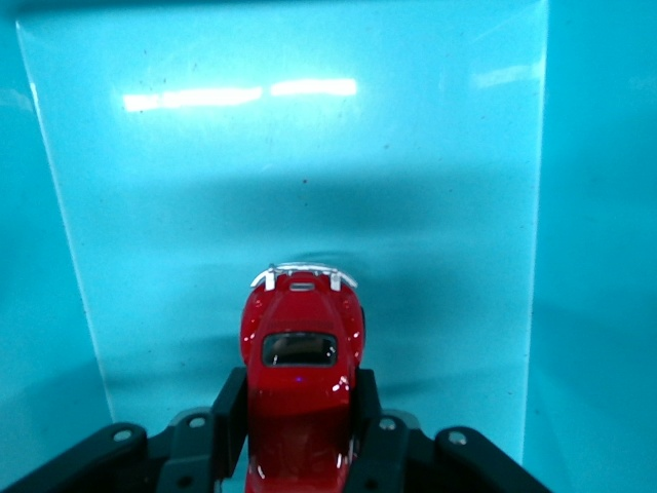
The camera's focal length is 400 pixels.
[INFO] sensor-to-spot at pixel (493, 213) distance: 18.9 cm
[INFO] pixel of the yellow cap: Yellow cap not visible
[INFO] depth reading for the spot at pixel (250, 210): 17.9 cm
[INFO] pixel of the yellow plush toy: Not found
